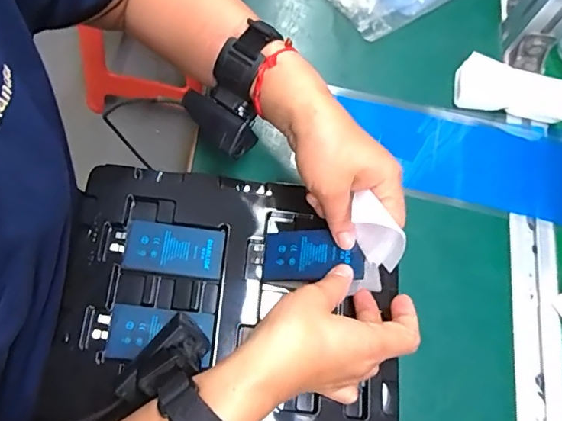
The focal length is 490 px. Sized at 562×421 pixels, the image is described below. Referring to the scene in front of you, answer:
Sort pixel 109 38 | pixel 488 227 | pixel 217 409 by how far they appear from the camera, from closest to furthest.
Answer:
pixel 217 409, pixel 488 227, pixel 109 38

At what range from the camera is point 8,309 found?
0.262 metres

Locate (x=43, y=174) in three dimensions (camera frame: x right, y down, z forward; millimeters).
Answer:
(-147, -23, 286)

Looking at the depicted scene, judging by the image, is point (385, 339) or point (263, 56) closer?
point (385, 339)

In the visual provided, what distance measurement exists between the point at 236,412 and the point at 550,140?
0.408 meters

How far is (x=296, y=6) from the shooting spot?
537 mm

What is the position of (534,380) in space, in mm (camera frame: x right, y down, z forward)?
(208, 142, 431)

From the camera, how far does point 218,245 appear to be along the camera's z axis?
0.416m

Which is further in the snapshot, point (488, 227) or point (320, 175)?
point (488, 227)

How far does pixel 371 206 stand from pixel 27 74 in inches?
9.64

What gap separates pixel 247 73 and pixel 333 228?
137mm

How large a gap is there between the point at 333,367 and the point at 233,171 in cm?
20.5

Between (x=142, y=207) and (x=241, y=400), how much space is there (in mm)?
209

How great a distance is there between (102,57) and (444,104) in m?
0.809

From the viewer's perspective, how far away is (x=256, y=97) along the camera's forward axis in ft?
1.242

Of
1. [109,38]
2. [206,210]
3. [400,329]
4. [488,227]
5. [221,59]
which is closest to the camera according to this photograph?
[400,329]

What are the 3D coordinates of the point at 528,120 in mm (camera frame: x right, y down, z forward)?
(236, -86, 508)

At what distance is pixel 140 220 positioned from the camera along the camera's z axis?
41.4cm

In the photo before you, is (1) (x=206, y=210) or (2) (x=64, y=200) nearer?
(2) (x=64, y=200)

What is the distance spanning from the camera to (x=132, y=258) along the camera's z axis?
40.2cm

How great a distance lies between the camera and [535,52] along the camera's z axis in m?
0.523

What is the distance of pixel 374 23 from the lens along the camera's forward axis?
20.62 inches

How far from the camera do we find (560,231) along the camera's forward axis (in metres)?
0.478
